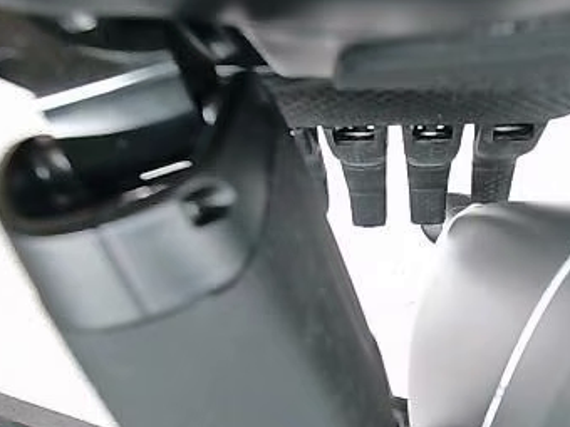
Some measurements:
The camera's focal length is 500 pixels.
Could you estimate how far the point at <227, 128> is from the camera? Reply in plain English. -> The camera is separated from the point at <227, 128> by 6.4 cm.
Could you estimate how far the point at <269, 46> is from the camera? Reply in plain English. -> The camera is separated from the point at <269, 46> by 6.7 cm.
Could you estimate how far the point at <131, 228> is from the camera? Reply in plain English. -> The camera is separated from the point at <131, 228> by 5.6 cm.
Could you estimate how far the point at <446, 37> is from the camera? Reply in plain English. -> The camera is separated from the point at <446, 37> by 6.4 cm.
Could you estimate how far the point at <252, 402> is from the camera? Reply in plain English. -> The camera is separated from the point at <252, 402> by 6.4 cm.
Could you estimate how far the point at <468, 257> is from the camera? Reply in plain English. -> The camera is separated from the point at <468, 257> by 10.1 cm.
